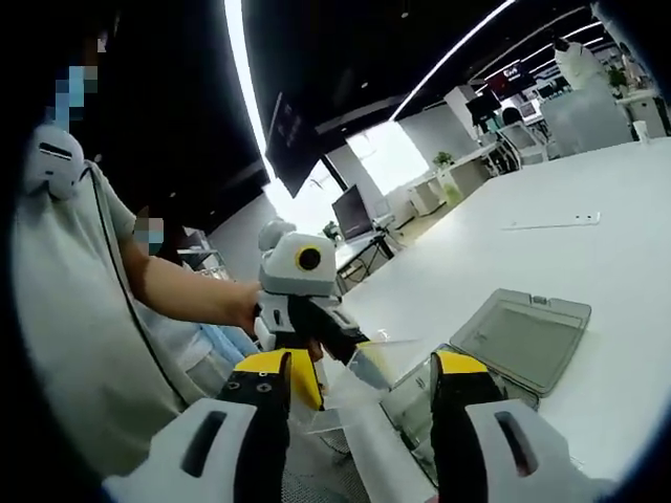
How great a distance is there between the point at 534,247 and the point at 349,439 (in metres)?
0.486

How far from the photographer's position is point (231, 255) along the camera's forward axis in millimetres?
4119

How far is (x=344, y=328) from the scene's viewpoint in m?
0.196

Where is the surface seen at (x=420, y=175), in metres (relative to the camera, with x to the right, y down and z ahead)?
(1.598, -1.863, 4.797)

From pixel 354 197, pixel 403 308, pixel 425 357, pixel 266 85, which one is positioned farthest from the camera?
pixel 266 85

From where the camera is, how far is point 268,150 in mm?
1102

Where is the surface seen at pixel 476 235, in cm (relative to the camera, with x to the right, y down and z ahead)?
(37.4, -5.9, 59.6)

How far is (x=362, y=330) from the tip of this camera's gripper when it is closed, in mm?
422

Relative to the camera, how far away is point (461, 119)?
4.590m

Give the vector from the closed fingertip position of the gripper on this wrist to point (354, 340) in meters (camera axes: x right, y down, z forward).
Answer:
(-0.009, 0.018, 0.054)

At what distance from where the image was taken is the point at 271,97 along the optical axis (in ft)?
7.462

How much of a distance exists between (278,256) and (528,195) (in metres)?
0.785

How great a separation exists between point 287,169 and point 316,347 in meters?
1.058

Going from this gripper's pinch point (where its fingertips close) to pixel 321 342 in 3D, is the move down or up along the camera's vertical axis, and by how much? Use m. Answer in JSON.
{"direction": "down", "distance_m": 0.035}

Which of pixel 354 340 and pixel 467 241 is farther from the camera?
pixel 467 241

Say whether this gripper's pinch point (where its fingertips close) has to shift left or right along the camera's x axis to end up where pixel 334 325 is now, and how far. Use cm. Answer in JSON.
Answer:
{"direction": "left", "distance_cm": 2.8}

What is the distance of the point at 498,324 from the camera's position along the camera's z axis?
9.56 inches

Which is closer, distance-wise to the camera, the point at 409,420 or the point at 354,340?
the point at 354,340

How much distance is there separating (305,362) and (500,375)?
0.615 feet

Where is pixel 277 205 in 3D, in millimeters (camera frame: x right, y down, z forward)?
(-1503, -975, 4159)

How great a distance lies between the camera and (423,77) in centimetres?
332.3

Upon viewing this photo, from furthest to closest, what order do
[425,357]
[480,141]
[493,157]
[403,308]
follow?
[480,141], [493,157], [403,308], [425,357]

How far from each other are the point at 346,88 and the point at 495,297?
3875mm

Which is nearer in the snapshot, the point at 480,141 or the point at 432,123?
the point at 480,141

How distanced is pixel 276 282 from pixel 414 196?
4798 mm

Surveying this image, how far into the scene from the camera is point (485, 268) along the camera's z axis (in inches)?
16.45

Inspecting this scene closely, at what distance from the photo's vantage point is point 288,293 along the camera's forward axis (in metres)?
0.220
